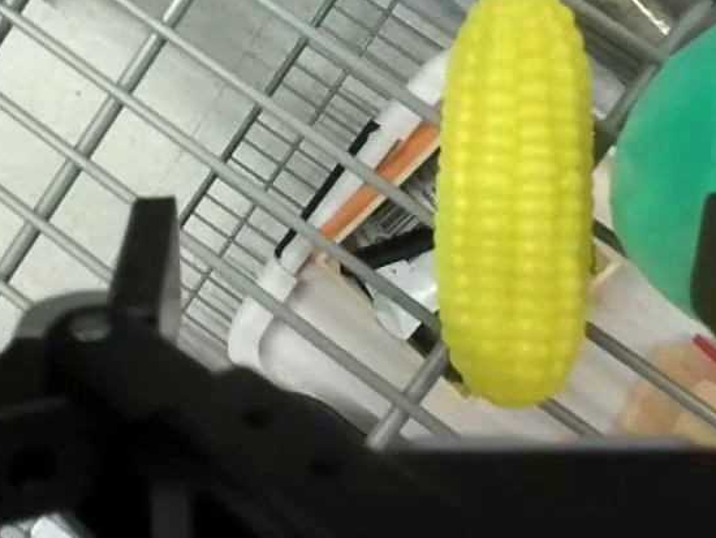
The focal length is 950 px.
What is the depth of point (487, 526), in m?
0.075
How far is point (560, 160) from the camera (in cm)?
19.6
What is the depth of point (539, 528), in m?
0.082
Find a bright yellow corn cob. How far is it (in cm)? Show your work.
Pixel: (513, 179)
Endpoints: (438, 190), (590, 190)
Apparent span = 590 - 438 = 152 px
Physical span ≈ 3.1 cm
Depth = focal length · physical span / apparent span = 950 · 3.1 / 152 = 19.4 cm
